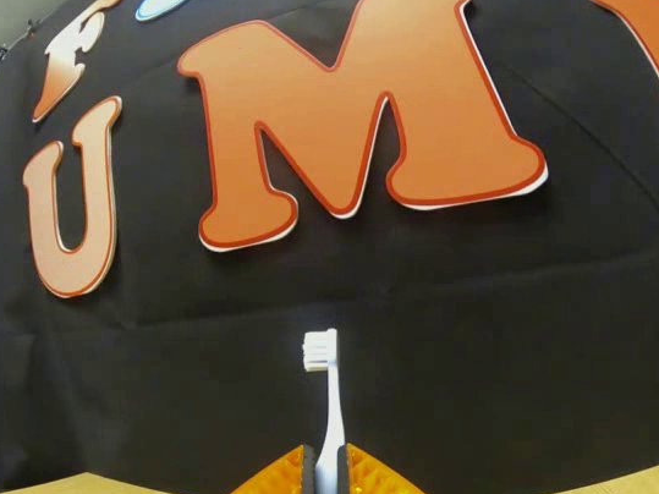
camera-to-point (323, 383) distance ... 39cm
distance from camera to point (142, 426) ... 47cm
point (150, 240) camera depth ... 45cm
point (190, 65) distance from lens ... 43cm
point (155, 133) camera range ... 45cm
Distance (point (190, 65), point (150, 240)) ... 26cm
